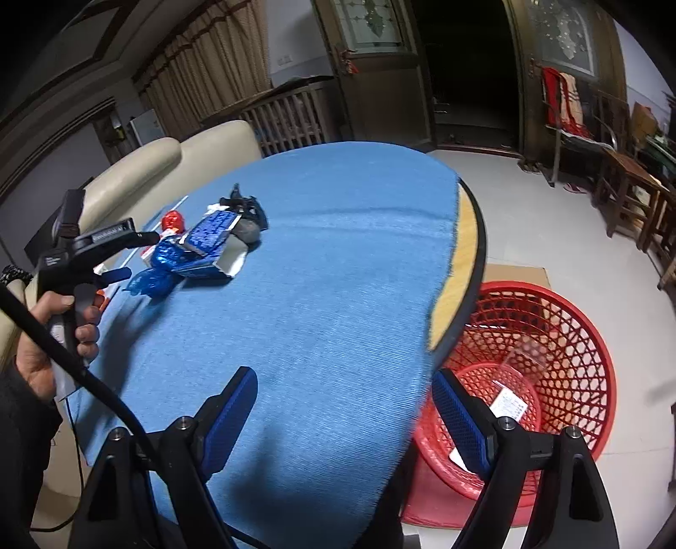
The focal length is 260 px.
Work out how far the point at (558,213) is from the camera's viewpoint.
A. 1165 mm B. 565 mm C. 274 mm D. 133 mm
A
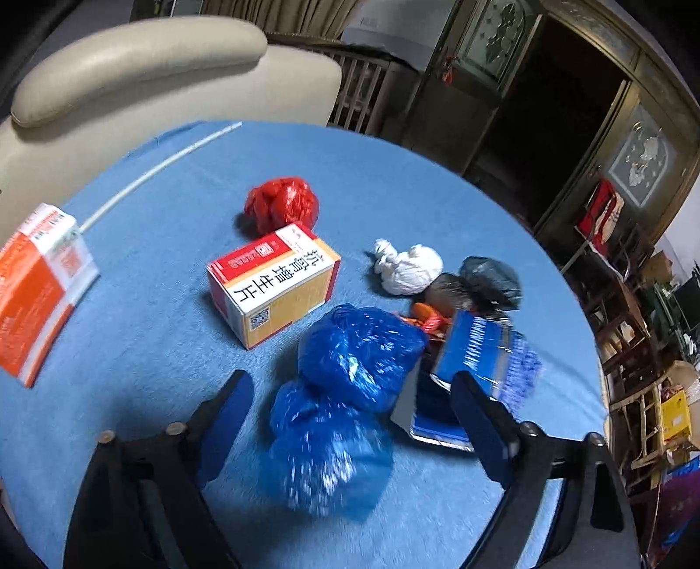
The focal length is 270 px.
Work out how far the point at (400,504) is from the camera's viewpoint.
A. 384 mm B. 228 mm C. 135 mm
C
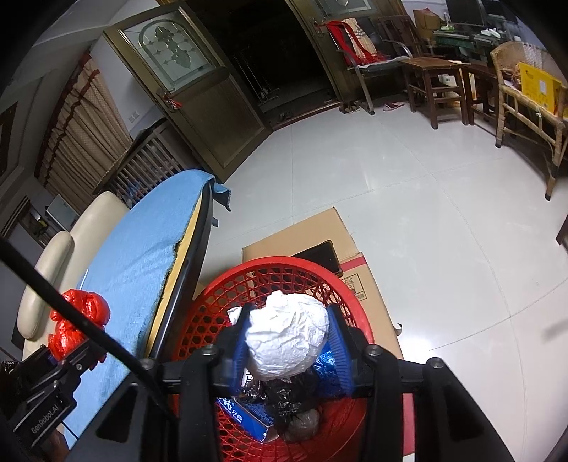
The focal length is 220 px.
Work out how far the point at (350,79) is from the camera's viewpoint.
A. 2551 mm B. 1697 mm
B
